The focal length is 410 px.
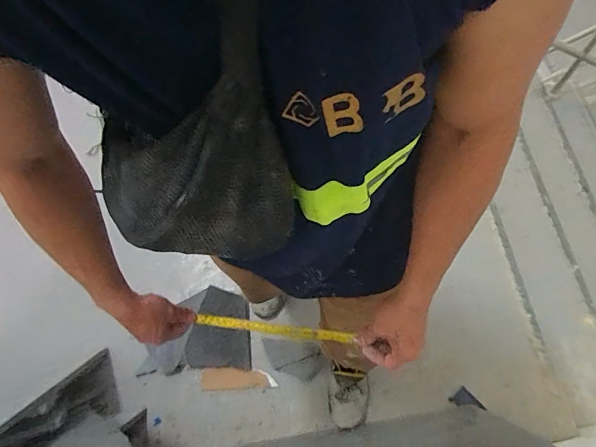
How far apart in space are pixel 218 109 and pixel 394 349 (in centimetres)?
41.6

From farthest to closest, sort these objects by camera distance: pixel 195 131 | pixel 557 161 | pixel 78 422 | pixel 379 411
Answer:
pixel 557 161 → pixel 379 411 → pixel 78 422 → pixel 195 131

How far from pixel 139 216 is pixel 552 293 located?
159.9 cm

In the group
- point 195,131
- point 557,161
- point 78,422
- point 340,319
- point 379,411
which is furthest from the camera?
point 557,161

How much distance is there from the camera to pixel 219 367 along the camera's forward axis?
4.166 feet

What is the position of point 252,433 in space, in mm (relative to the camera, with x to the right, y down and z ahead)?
(-130, 603, 1170)

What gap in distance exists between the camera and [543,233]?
154.7 centimetres

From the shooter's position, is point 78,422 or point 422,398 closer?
point 78,422

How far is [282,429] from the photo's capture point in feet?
3.837

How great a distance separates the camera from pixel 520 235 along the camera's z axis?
62.13 inches

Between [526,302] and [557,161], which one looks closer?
[526,302]

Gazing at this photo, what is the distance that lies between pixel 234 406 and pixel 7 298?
90.1cm

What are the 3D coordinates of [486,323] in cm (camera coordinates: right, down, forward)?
(59.4, 31.5, 127.6)

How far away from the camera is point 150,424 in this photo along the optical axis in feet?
3.956

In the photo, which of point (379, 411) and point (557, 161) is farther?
point (557, 161)

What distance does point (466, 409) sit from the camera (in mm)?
1162

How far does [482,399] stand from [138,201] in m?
1.206

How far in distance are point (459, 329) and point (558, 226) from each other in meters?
0.634

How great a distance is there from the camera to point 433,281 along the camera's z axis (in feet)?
1.596

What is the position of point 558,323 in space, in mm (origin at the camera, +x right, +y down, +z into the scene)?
(932, 359, 1443)

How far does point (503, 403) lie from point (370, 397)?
1.233 ft

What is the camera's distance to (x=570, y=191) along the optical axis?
1776 mm

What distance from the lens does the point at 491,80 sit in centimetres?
28.7
